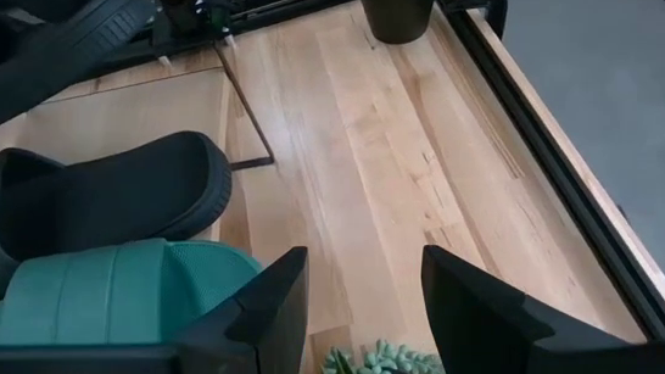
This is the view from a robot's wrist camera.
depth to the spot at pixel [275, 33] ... 62 cm
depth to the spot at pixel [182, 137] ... 28 cm
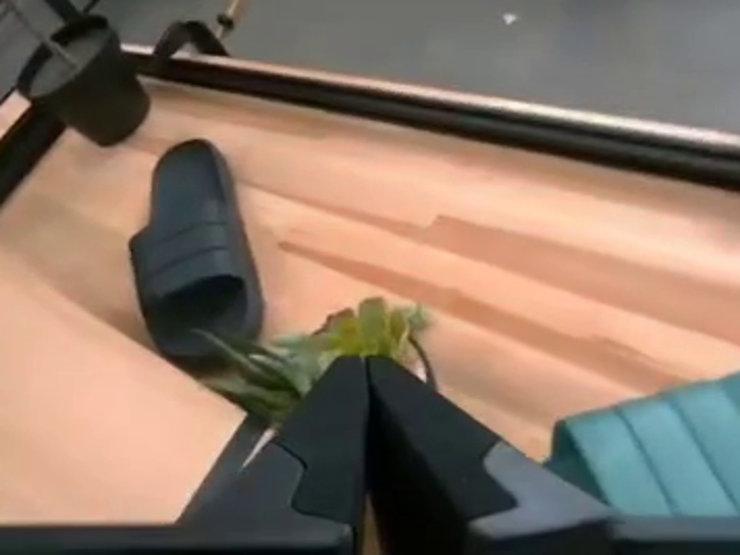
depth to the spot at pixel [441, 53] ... 202 cm
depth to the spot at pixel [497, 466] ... 7 cm
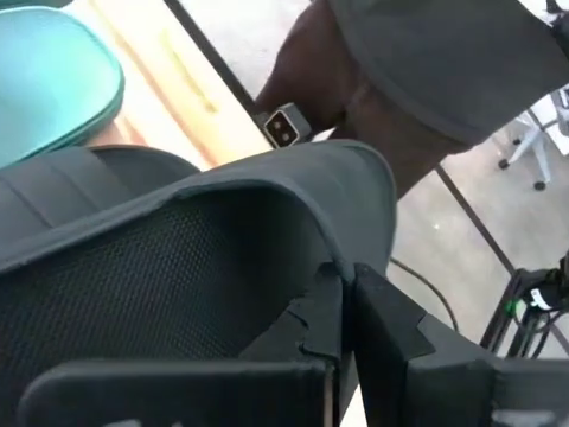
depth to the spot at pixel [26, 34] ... 24 cm
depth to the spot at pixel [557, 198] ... 264 cm
